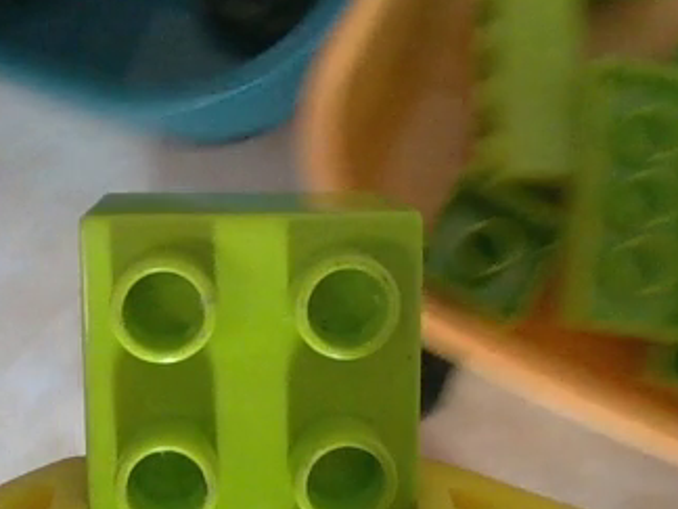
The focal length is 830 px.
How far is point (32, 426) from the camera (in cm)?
24.0
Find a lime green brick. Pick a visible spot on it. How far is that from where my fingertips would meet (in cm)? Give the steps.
Where the fingertips would meet: pixel (234, 506), depth ≈ 9.3 cm
Lime green brick: pixel (254, 321), depth ≈ 7.3 cm
Ahead = object depth − fingertip depth = 7.3 − 9.3 = -2.0 cm
Right of the fingertips ≈ 0.2 cm
Down from the fingertips ≈ -2.4 cm
Total distance = √(ahead² + right² + down²) = √((-2.0)² + 0.2² + (-2.4)²) = 3.1 cm
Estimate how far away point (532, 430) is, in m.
0.220
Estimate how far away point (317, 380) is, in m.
0.074
